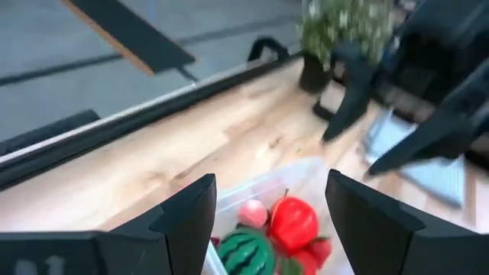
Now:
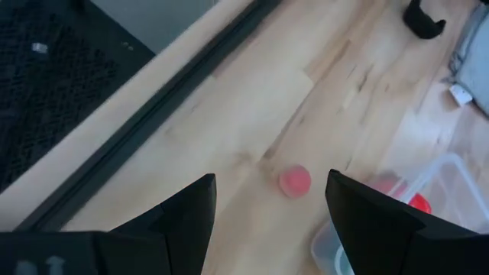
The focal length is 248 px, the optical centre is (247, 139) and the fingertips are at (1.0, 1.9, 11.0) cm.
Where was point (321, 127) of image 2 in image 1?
[232, 166]
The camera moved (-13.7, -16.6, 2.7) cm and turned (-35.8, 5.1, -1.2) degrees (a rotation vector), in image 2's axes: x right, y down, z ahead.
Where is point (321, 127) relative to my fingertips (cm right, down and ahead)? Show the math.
In image 1: (232, 166)
Lens distortion: small
Without the rotation = (232, 166) rotated by (35.8, -5.1, 1.2) degrees = (206, -3)
Parallax in y = -3 - 127 = -130 px
Pixels from centre = -3 - 139 = -142 px
Depth = (focal length · move down - pixels from centre · move ahead) / parallax = (248 · (-16.6) - (-142) · 2.7) / (-130) = (-4116.8 - (-383.4)) / (-130) = -3733.4 / (-130) = 28.7 cm
Right of the camera = (x - centre x) · depth / focal length = (321 - 247) · 28.7 / 248 = 8.6 cm
Down from the camera = (y - centre y) · depth / focal length = (127 - 139) · 28.7 / 248 = -1.4 cm
From the fingertips = (right, down, depth) - fingertips = (8.6, -1.4, 28.7) - (1.0, 1.9, 11.0) = (7.6, -3.3, 17.7) cm
Would closing now pinch that exact spot? no
